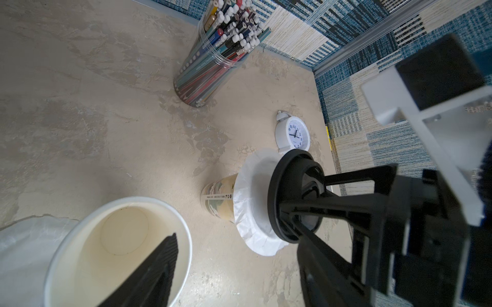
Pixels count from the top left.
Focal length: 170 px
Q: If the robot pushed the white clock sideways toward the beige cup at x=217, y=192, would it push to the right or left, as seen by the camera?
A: left
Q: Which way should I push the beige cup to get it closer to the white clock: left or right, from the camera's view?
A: right
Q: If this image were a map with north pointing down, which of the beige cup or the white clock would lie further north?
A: the beige cup
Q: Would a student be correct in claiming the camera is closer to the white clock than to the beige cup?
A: no
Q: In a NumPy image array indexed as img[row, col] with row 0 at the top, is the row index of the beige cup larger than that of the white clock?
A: yes
